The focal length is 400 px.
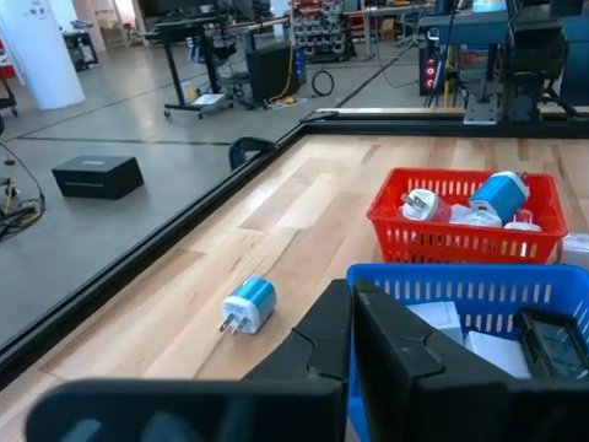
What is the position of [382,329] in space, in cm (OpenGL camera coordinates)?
(1.7, -2.1, -7.4)

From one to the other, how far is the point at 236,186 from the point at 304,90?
4.25 m

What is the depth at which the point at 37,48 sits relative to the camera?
468.2 centimetres

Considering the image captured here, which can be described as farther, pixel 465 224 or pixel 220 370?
pixel 465 224

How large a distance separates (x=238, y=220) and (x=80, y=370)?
0.23 m

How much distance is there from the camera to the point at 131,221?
7.971ft

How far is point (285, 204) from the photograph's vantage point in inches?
19.88

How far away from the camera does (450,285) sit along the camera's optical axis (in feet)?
0.87

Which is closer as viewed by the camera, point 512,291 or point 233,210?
point 512,291

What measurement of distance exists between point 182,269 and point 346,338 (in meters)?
0.36

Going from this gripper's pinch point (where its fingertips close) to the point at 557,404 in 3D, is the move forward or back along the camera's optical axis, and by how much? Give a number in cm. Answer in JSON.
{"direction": "back", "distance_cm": 7.5}

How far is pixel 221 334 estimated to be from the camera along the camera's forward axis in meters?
0.32

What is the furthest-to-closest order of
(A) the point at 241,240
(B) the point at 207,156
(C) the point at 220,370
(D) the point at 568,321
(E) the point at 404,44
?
(E) the point at 404,44 → (B) the point at 207,156 → (A) the point at 241,240 → (C) the point at 220,370 → (D) the point at 568,321

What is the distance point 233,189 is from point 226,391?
52.7 cm

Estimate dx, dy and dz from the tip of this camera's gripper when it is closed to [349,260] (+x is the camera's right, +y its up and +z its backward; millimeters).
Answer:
(37, -18, -272)

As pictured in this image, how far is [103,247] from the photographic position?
7.260ft

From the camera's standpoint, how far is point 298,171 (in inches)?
23.32

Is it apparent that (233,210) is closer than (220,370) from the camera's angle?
No

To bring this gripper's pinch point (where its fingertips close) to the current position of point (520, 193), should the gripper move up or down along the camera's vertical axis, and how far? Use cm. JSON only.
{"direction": "up", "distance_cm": 4.5}

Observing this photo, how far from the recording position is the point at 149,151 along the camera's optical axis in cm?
353.6

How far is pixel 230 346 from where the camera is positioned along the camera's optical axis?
0.31 meters

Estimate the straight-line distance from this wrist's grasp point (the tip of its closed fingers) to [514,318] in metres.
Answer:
0.20

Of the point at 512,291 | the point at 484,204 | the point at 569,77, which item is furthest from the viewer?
the point at 569,77

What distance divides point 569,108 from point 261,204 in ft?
1.66

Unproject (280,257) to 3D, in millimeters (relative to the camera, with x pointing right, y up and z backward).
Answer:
(-14, -37, -404)

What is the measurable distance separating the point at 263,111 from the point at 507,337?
4.02 meters

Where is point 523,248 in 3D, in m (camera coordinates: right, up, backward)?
(0.178, -0.021, -0.298)
